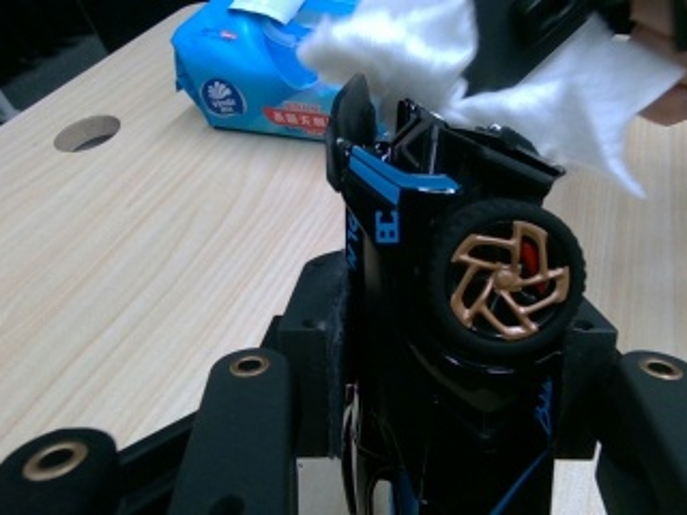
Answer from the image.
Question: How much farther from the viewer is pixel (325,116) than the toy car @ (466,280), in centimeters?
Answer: 23.5 centimeters.

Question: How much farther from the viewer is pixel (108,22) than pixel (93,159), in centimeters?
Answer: 73.5 centimeters.

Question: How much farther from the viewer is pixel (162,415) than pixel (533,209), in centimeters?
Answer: 14.4 centimeters.

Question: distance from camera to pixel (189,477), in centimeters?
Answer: Maybe 5.2 centimeters.

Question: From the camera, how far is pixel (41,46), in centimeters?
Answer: The camera is 217.6 centimeters from pixel (41,46).

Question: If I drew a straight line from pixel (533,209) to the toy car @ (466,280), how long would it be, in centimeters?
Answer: Roughly 1.5 centimeters in a straight line.

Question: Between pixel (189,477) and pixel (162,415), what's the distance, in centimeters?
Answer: 17.8 centimeters or so.

